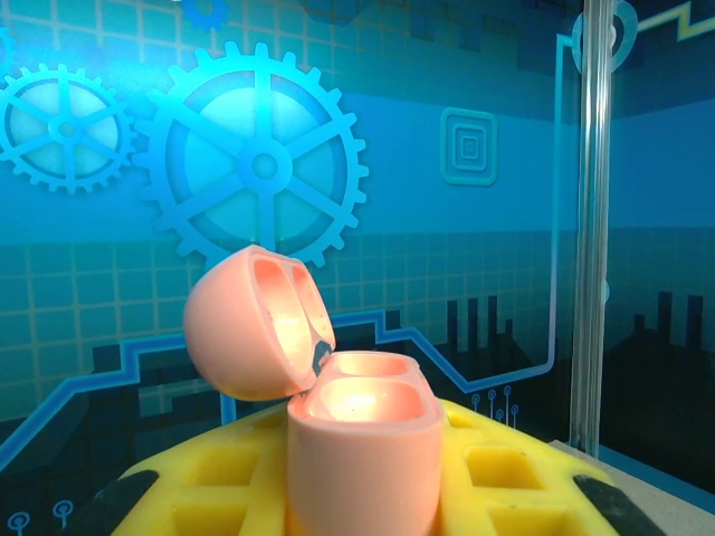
**Which of pixel (667,165) and pixel (168,340) is at the greater distance from the camera?**
Pixel (667,165).

**What distance separates pixel (682,350) from the camera?**
27.3 inches.

**Where along the depth axis is pixel (496,187), counting from the camera?**
28.1 inches.

**Please report how much more distance separates the camera from pixel (644,191) than from pixel (31,484).**
11.5 inches.

**What's the depth of pixel (474,395) in this frame?**
28.4 inches.

